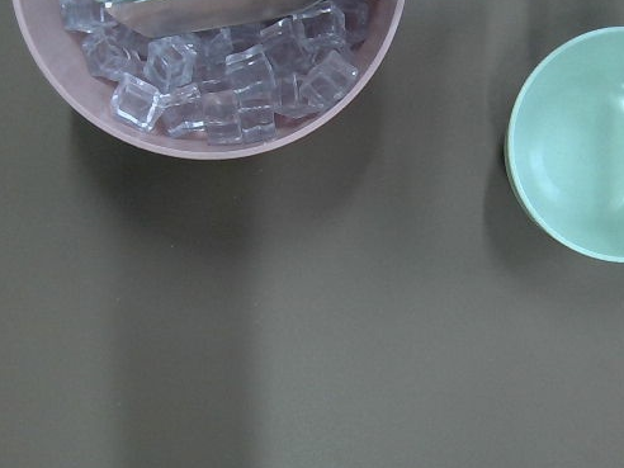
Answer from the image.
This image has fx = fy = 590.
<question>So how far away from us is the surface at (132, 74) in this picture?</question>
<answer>Roughly 338 mm</answer>
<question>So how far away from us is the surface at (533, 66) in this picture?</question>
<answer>Roughly 392 mm</answer>
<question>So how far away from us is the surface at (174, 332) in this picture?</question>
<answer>Roughly 393 mm</answer>
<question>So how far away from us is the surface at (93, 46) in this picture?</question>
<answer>Roughly 337 mm</answer>
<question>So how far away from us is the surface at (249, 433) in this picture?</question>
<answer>Roughly 392 mm</answer>
